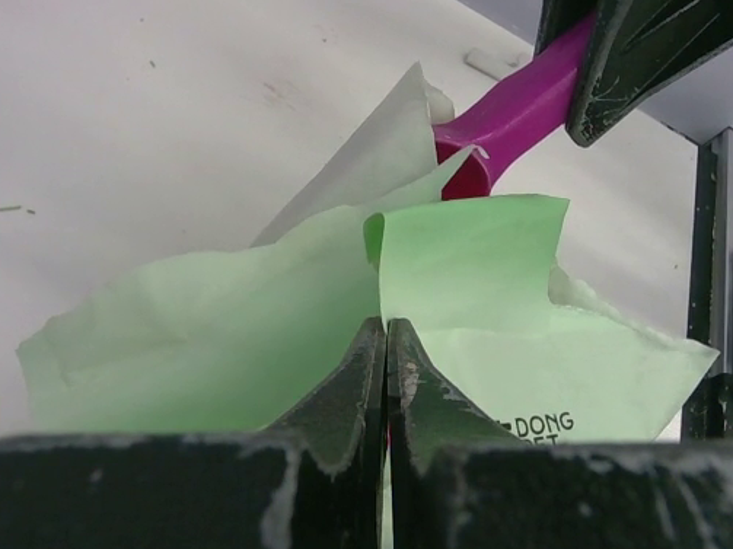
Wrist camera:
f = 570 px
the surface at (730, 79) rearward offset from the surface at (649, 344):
468 millimeters.
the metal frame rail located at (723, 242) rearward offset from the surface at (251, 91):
124 millimeters.
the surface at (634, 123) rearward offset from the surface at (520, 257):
492 millimeters.
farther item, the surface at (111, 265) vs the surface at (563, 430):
The surface at (111, 265).
